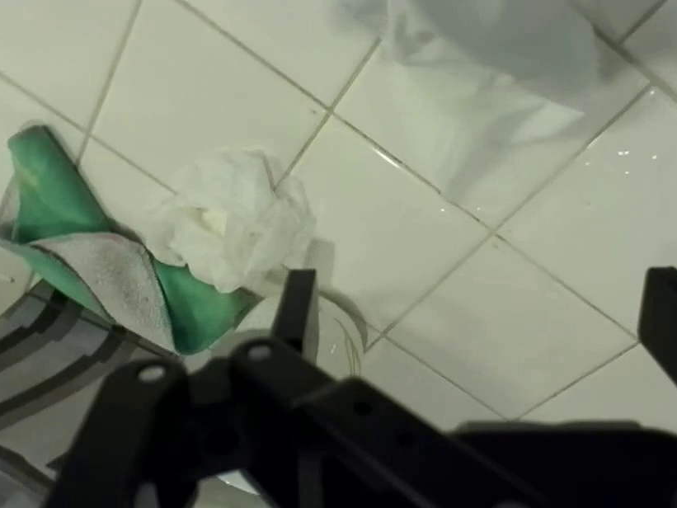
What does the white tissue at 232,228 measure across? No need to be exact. Around 9 cm across.
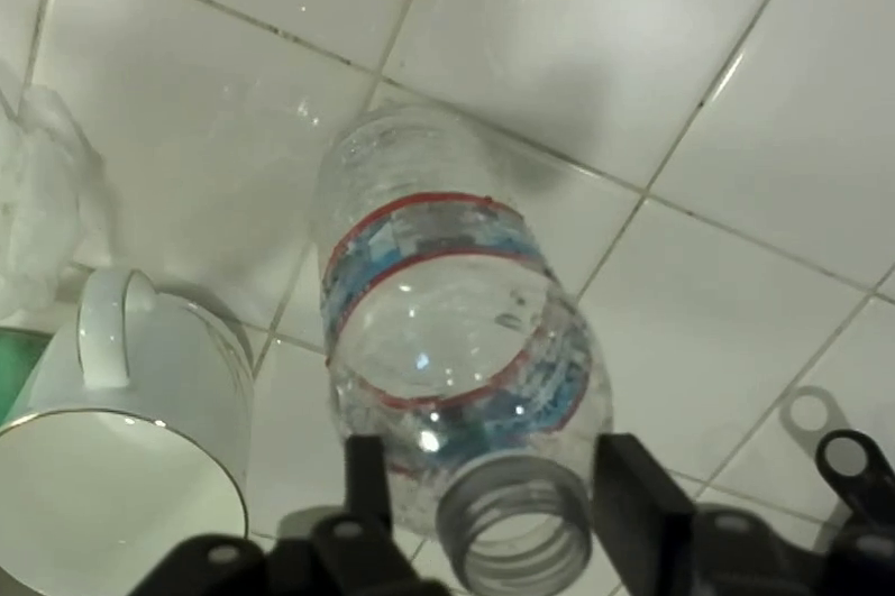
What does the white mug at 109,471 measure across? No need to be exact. Around 8 cm across.
